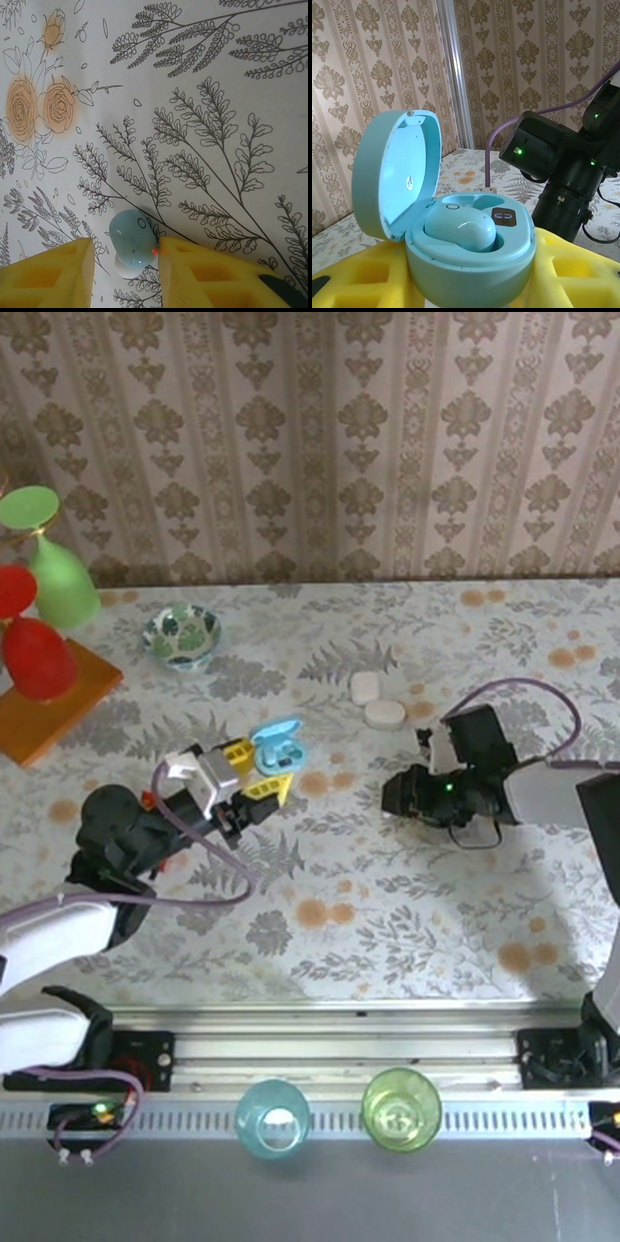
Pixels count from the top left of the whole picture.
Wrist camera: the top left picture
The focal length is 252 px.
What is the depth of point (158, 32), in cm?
8.8
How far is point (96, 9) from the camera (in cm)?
10.7
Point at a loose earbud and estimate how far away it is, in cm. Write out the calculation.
Position in the image: (133, 244)
Edges: (127, 209), (140, 274)
Apparent span = √((140 - 127)² + (274 - 209)²) = 66 px
True span ≈ 2.6 cm
Depth = focal length × true span / apparent span = 252 × 2.6 / 66 = 9.9 cm
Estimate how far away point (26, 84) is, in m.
0.151
